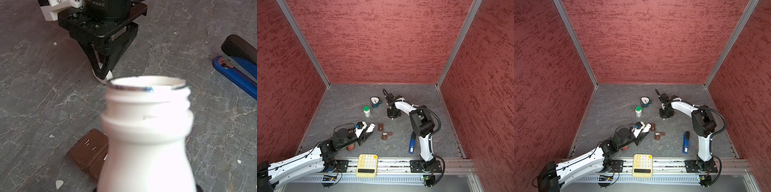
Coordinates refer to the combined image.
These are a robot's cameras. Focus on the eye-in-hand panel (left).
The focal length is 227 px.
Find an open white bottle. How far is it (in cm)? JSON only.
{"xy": [147, 148], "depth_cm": 6.5}
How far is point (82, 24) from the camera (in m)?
0.25
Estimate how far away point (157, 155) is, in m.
0.07
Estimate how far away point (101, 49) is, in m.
0.25
